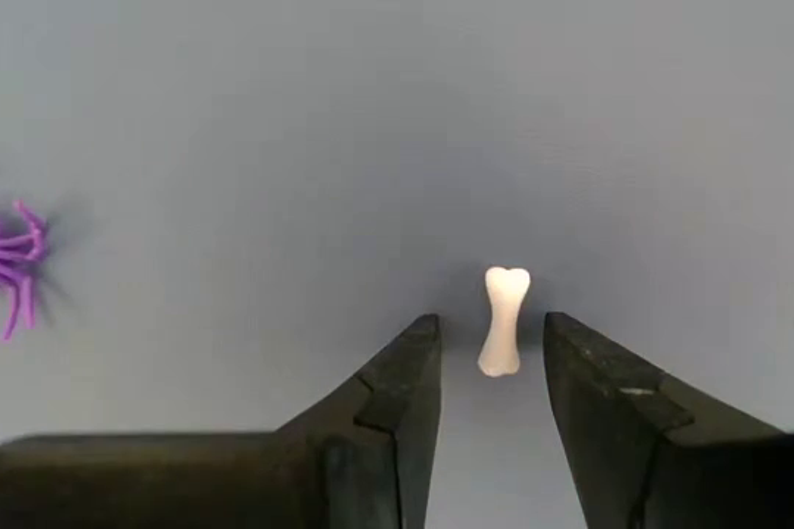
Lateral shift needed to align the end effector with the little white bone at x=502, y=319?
0.2 centimetres right
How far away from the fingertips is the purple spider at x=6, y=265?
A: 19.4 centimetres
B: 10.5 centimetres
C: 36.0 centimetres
B
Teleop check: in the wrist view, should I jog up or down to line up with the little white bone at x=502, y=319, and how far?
0.7 centimetres up
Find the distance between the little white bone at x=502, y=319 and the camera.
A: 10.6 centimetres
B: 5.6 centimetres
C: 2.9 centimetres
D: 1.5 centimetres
A
